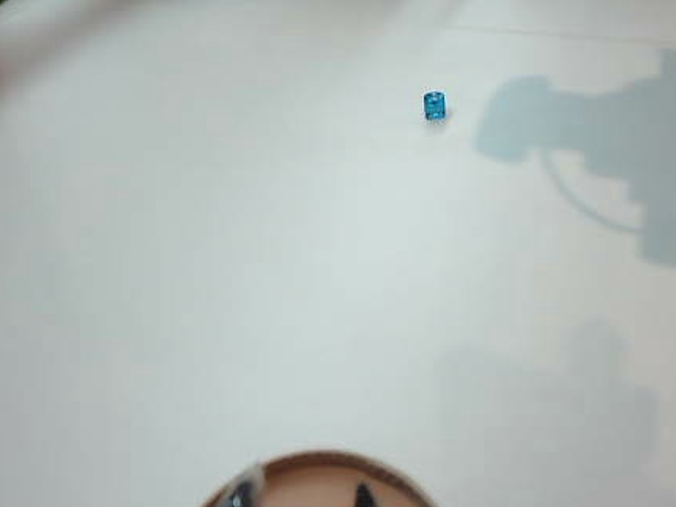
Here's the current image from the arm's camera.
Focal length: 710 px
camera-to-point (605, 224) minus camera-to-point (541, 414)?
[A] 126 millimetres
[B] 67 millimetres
[B] 67 millimetres

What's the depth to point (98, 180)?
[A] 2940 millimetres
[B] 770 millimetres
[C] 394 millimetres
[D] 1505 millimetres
[C] 394 millimetres

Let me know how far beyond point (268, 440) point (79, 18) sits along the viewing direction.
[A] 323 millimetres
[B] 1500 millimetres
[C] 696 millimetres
[A] 323 millimetres

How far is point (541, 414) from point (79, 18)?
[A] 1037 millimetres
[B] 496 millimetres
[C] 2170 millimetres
[B] 496 millimetres

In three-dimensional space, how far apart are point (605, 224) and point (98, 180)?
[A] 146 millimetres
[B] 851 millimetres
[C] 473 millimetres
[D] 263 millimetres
[D] 263 millimetres

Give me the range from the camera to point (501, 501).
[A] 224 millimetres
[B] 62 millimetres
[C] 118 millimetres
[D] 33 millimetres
[A] 224 millimetres

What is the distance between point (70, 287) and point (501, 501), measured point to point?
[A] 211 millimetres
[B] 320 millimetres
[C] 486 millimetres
[A] 211 millimetres

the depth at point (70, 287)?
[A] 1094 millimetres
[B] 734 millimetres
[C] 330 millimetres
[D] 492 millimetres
[C] 330 millimetres

